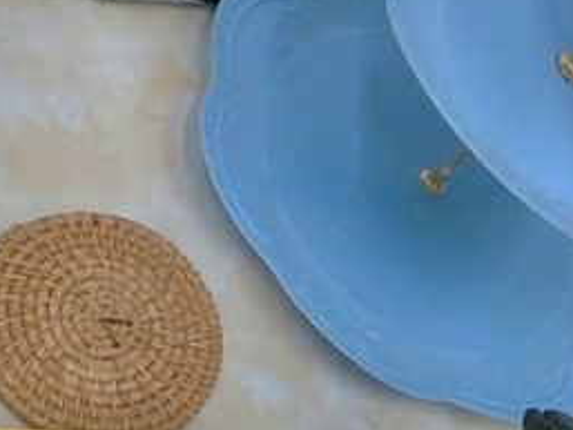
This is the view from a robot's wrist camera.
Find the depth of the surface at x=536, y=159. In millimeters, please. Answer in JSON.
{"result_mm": 368}

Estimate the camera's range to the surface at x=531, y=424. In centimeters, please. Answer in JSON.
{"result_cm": 14}

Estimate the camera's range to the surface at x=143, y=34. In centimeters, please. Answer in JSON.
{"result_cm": 45}

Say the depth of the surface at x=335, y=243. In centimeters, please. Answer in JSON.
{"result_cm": 44}

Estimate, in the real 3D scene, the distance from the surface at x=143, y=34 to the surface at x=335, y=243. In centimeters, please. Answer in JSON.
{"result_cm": 13}

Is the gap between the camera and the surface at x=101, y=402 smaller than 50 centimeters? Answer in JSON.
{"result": true}

